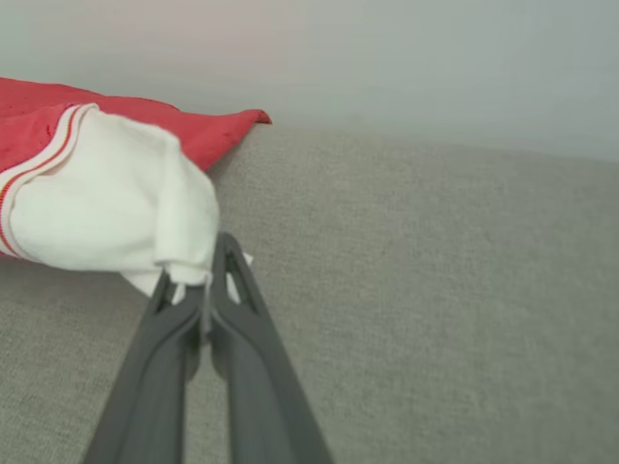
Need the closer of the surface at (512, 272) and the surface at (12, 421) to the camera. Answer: surface at (12, 421)
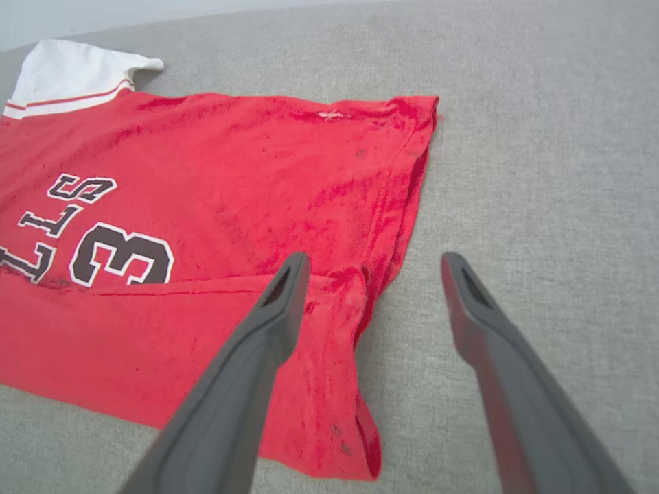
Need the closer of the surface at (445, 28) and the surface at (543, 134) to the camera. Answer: surface at (543, 134)
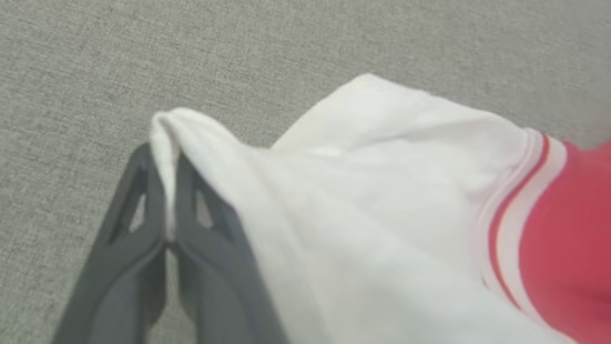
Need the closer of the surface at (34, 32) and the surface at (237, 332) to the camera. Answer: surface at (237, 332)
